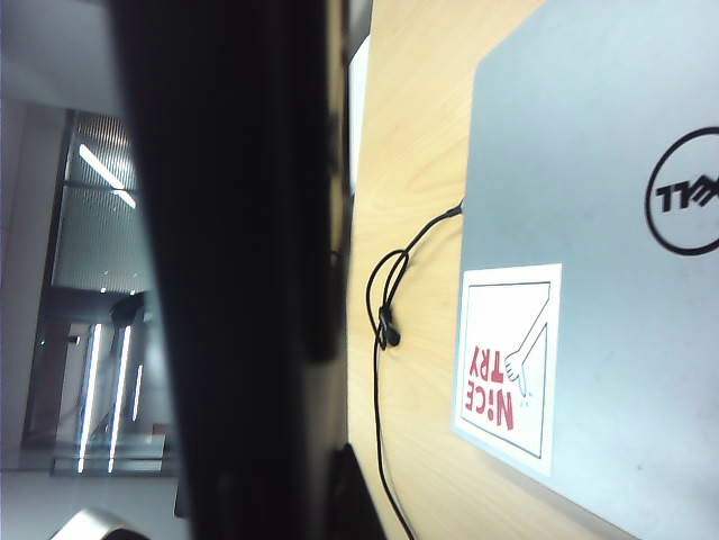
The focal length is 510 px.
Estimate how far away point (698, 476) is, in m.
0.15
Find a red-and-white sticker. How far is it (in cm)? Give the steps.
Location: (510, 304)
Edge pixels: (501, 455), (511, 268)
Span in the image = √((511 - 501)² + (455 - 268)²) = 187 px
True span ≈ 9.2 cm
Depth = focal length × true span / span in the image = 510 × 9.2 / 187 = 25.1 cm
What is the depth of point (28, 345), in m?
4.24
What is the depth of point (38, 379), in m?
4.26
